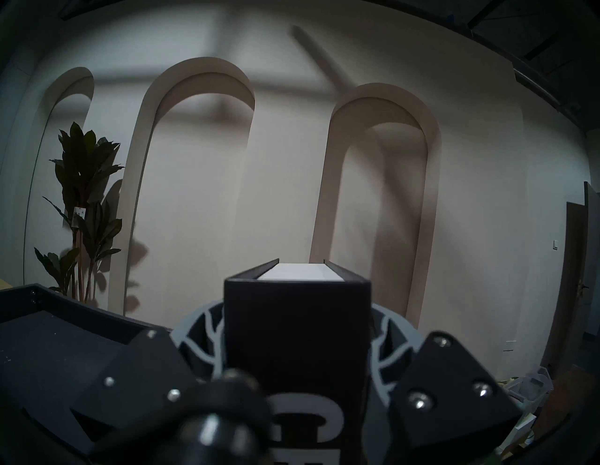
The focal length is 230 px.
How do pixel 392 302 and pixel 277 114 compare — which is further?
pixel 392 302

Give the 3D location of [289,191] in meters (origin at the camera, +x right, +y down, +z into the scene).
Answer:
(-0.046, -0.257, 1.407)

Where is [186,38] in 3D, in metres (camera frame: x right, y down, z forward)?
(-0.797, -1.412, 1.384)

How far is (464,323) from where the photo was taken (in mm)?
1433

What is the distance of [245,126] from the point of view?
5.206 ft

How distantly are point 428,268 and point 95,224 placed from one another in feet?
7.09

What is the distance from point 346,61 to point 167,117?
134.7 cm

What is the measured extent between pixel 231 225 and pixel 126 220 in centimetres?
73.7

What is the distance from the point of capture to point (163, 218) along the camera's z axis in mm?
1567

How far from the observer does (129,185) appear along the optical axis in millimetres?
1441

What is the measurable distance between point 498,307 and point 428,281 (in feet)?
2.20

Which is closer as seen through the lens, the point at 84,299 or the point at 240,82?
the point at 84,299

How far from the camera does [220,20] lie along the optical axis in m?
1.40

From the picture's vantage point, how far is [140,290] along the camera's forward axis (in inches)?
61.37

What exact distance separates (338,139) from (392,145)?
410 millimetres

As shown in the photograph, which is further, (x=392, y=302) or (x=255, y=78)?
(x=392, y=302)

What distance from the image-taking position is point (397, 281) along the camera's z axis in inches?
63.67

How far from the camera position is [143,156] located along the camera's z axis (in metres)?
1.53

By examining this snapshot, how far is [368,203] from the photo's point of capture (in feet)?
5.31

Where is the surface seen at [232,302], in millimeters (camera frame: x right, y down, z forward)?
(-24, 25, 82)

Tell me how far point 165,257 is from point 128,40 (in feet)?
5.73
